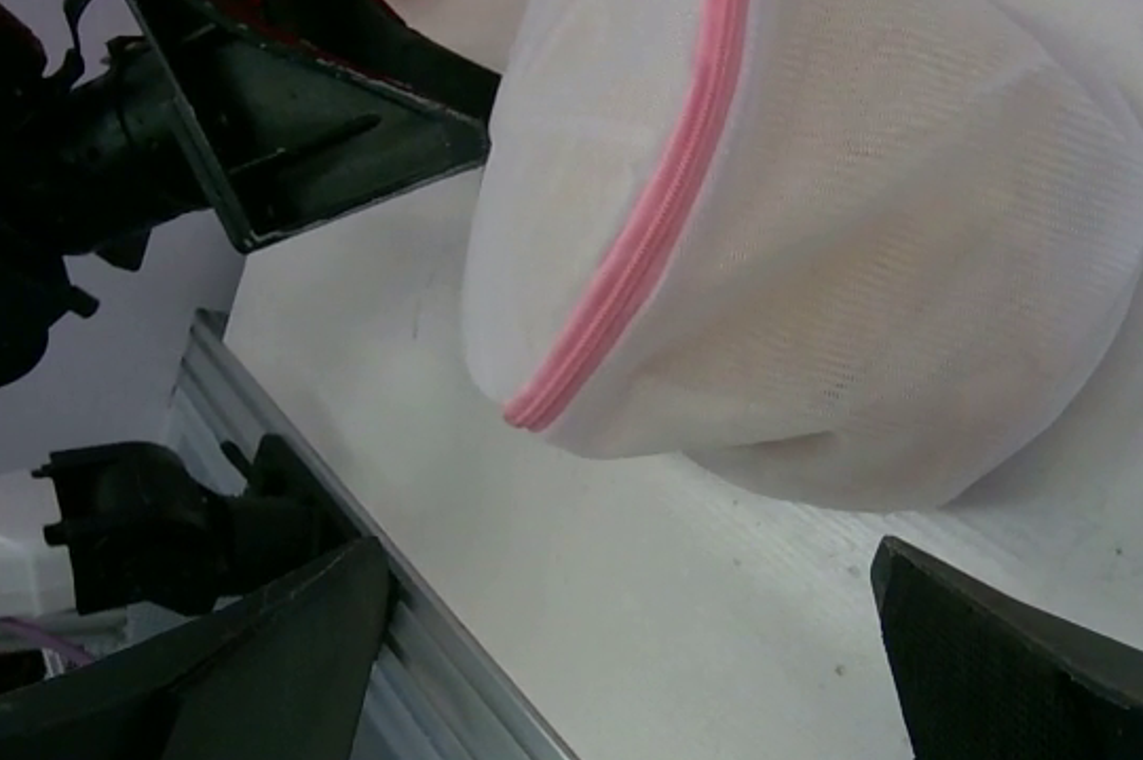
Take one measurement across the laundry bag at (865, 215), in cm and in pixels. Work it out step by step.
True size ≈ 16.7 cm
Opposite edges: (493, 136), (1138, 273)
Size in pixels = √((1138 - 493)² + (273 - 136)²) = 659 px
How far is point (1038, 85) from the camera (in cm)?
18.0
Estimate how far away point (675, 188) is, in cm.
16.1
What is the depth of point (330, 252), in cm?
58.1
